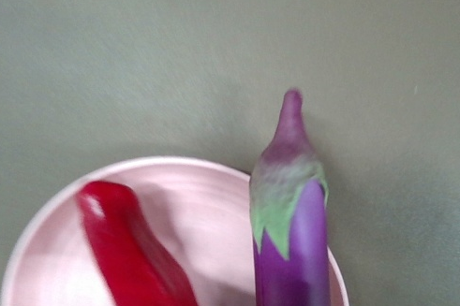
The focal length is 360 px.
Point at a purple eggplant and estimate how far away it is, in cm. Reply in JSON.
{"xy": [289, 186], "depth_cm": 14.6}
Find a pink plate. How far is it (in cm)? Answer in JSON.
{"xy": [55, 298], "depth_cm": 22.0}
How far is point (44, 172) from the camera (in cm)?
21.7
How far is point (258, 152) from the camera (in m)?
0.213
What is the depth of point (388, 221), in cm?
21.9
